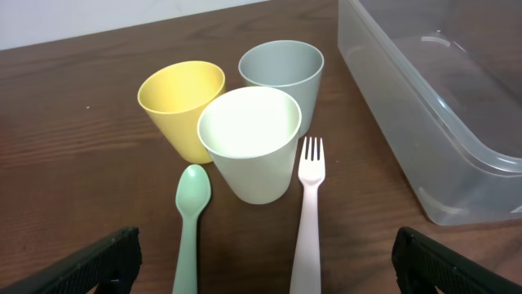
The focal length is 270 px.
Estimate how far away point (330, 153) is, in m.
0.273
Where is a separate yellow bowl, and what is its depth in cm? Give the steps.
Pixel: (178, 91)
Opposite edges: (171, 144), (187, 61)
Size in the image = sqrt((187 - 171)^2 + (144 - 61)^2) = 85 px
Physical size ≈ 8.2 cm
Distance from the camera = focal length * physical size / size in the image = 270 * 8.2 / 85 = 26.0 cm
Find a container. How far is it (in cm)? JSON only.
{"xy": [432, 50], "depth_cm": 37.1}
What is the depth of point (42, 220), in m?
0.258
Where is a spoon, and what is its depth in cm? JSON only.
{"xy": [192, 194], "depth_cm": 24.8}
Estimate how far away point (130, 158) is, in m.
0.298
